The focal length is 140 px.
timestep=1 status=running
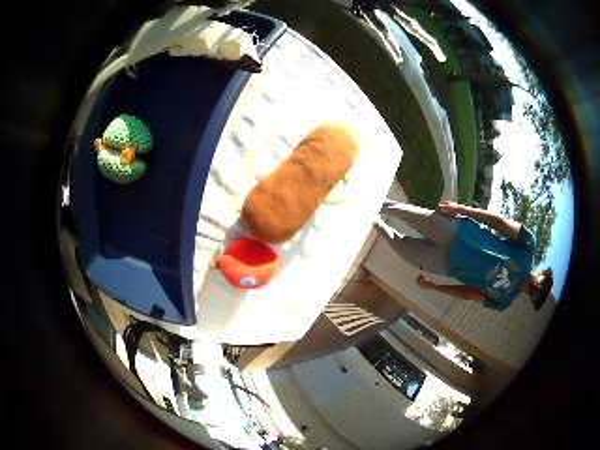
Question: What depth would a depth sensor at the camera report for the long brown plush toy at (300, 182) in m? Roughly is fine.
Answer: 0.16

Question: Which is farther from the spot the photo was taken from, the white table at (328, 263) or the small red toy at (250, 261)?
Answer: white table

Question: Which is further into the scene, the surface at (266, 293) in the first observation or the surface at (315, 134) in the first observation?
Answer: surface at (266, 293) in the first observation

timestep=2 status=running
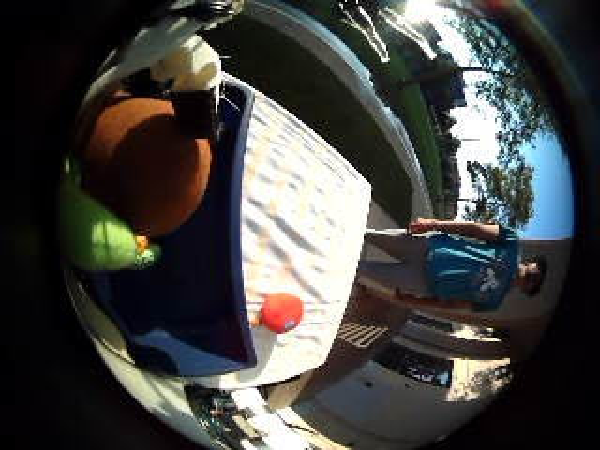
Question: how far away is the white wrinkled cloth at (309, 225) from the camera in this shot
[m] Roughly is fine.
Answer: 0.32

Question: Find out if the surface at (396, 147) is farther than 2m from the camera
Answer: Yes.

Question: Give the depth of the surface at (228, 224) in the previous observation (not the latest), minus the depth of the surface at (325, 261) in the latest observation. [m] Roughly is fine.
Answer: -0.15

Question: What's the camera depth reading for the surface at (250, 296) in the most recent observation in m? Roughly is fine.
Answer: 0.23

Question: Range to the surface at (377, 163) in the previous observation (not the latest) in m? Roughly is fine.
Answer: 0.33

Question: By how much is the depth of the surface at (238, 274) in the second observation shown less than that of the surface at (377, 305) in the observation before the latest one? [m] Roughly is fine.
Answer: 2.44

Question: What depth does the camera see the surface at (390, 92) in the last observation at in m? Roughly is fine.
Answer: 2.99

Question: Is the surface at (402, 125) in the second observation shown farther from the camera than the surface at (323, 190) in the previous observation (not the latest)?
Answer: Yes.

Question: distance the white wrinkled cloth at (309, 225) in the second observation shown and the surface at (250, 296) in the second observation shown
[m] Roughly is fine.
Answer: 0.19

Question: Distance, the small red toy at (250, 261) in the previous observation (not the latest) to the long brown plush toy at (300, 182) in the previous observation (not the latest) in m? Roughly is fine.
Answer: 0.13

